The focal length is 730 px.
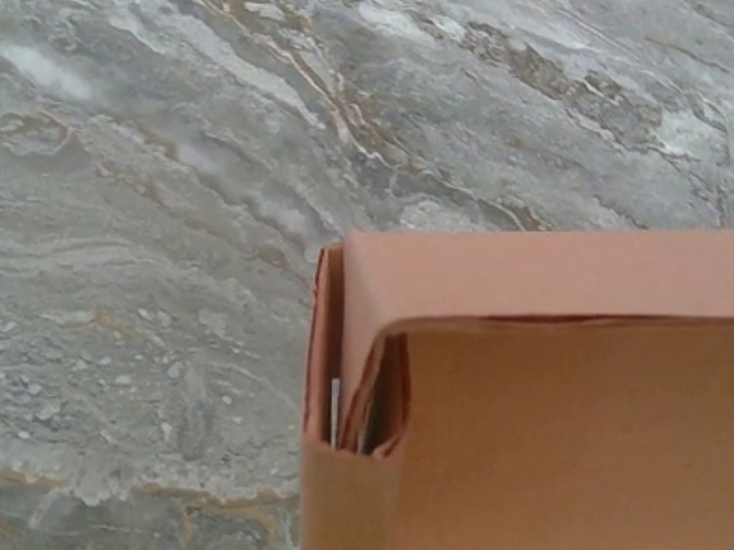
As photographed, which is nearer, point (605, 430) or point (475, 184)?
point (605, 430)

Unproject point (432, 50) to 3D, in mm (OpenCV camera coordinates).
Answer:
(29, -101, 340)

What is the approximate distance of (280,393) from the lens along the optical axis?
22.9 cm

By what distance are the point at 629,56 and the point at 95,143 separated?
297mm

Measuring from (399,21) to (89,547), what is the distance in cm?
25.7

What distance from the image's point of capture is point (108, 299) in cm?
21.8

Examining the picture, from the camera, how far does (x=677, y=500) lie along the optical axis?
0.103m

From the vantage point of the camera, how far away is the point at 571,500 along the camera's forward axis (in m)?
0.099

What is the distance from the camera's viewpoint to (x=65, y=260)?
0.217 metres

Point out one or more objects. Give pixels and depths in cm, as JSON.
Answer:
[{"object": "paper box", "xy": [629, 486], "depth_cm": 10.0}]

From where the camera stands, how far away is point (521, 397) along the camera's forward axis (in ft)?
0.303

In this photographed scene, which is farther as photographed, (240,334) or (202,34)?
(202,34)

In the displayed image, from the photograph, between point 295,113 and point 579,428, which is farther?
point 295,113

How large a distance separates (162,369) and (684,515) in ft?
0.508

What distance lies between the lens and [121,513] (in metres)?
0.191

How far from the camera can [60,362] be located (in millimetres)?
203

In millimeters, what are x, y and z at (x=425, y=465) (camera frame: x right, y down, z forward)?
(7, 25, 93)

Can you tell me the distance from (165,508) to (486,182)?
0.626 ft
